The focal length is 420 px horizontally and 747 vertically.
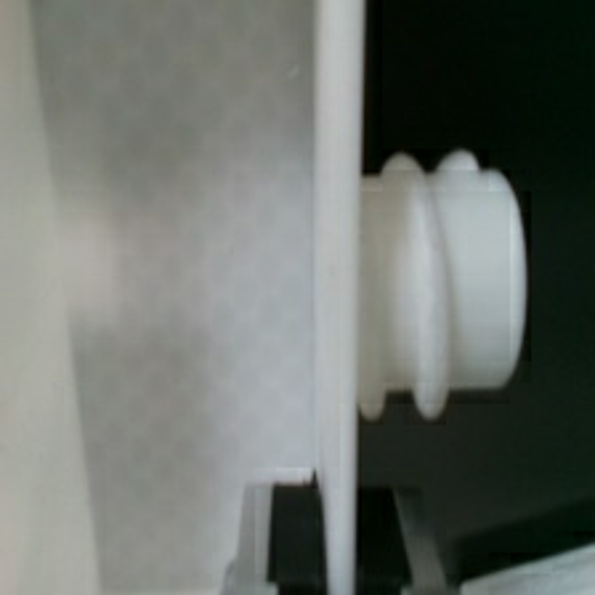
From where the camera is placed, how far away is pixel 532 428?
0.113m

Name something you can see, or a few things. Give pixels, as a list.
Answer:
- thin wall (333, 240)
- ribbed white knob (452, 280)

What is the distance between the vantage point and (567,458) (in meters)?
0.115

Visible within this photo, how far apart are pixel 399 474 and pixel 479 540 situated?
2.7 cm

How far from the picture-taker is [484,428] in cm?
11.3

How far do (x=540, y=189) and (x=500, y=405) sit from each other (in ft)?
0.107

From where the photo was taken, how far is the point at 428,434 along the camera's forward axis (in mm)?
113

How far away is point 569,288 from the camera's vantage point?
10.6cm

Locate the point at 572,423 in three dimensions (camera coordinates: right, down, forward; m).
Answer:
(0.073, 0.020, 0.113)

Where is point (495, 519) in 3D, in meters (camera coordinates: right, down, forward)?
(0.054, 0.036, 0.118)

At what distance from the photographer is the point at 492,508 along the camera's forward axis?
11.8 centimetres

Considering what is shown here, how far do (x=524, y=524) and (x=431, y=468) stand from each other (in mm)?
29

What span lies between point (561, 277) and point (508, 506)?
0.038m

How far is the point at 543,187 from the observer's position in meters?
0.102

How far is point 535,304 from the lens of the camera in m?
0.107
